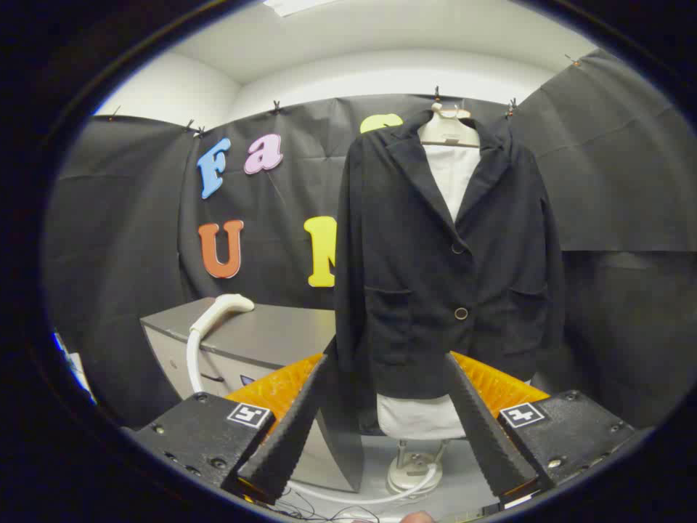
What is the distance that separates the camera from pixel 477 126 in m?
0.37

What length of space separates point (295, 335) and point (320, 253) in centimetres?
49.2

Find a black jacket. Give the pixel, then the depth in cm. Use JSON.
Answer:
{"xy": [446, 255], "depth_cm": 37.0}

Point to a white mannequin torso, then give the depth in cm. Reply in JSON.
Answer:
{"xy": [454, 174], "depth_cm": 38.4}

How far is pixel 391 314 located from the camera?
39.5 cm

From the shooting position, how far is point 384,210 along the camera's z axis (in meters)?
0.41

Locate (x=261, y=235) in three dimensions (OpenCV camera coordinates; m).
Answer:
(-0.381, -0.126, 0.955)

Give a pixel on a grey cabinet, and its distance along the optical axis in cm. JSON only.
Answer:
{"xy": [261, 341], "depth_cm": 41.7}

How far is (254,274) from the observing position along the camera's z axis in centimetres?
97.2

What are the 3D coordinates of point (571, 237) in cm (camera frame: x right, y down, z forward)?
(66.0, -8.9, 45.6)

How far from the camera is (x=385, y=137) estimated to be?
411mm

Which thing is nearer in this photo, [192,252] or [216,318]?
[216,318]

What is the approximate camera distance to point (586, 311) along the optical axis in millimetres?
400

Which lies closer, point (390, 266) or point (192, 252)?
point (390, 266)

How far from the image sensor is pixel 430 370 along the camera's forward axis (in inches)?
14.52

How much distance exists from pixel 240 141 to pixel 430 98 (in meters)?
0.96

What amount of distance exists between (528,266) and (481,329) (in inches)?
6.38

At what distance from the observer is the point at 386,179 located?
15.98 inches

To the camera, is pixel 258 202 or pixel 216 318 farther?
pixel 258 202

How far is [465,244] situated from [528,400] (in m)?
0.32
